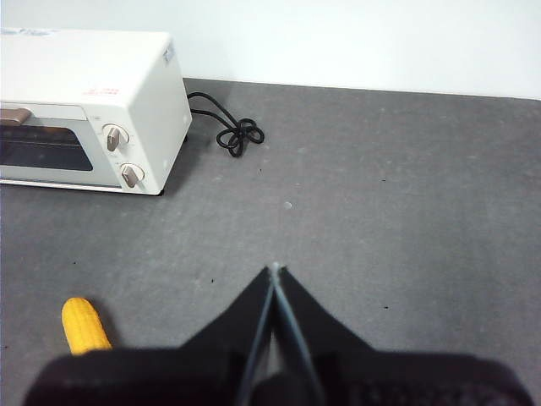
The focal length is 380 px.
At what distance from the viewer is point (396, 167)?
703mm

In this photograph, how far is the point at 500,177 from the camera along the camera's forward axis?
680 millimetres

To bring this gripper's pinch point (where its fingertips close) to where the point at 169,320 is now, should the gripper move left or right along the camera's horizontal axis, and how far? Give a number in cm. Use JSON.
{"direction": "left", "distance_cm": 14.6}

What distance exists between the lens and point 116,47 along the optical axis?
1.941 ft

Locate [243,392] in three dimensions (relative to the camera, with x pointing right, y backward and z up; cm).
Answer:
(-0.7, -7.5, -3.7)

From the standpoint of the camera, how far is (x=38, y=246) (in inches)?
23.53

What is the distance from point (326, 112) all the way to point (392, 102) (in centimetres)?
15.0

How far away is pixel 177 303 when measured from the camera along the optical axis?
534 millimetres

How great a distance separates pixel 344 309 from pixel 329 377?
485mm

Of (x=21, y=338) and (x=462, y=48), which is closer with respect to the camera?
(x=21, y=338)

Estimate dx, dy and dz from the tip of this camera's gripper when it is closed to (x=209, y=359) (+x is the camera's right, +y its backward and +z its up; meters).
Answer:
(-0.010, 0.078, 0.003)

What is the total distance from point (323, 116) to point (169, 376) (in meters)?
0.79

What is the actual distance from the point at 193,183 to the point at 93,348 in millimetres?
314

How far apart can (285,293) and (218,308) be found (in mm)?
446

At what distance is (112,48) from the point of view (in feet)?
1.94

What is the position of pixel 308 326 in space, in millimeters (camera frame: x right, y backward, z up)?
(7, -88, -29)

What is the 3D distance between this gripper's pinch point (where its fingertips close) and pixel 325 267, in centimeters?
44.5

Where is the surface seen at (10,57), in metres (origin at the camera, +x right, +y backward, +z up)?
(-0.406, -0.579, 0.221)

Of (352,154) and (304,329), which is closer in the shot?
(304,329)

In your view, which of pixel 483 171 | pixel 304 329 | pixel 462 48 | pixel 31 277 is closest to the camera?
pixel 304 329

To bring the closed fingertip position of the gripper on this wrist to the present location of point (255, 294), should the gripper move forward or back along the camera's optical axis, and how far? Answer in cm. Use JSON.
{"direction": "back", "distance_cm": 3.0}

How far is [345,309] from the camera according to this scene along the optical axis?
525mm

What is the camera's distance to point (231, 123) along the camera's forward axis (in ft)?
2.62

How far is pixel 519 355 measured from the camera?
0.48 m

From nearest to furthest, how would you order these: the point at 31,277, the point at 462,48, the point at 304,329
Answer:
the point at 304,329, the point at 31,277, the point at 462,48

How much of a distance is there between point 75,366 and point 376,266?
0.55 meters

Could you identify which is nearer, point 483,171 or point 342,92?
point 483,171
